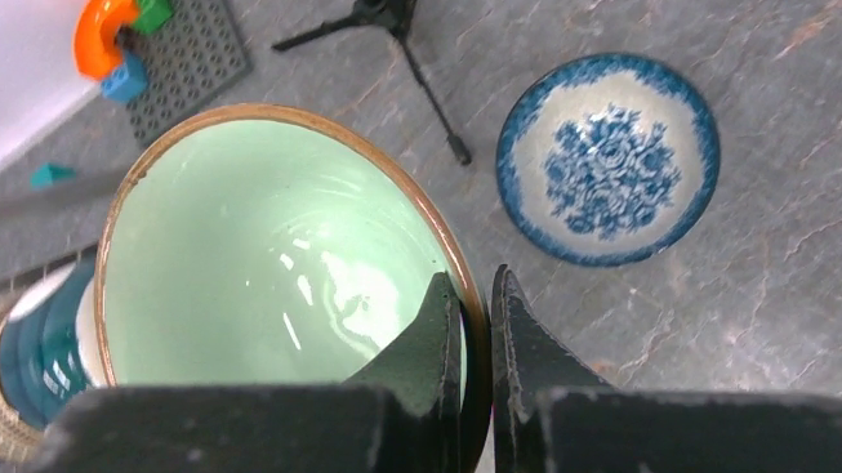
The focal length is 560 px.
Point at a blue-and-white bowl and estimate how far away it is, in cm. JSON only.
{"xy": [607, 148], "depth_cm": 34.4}
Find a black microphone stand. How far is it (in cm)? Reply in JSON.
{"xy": [384, 7], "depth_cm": 37.8}
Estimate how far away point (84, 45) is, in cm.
47.1
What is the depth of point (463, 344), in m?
0.094
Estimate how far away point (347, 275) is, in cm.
16.4
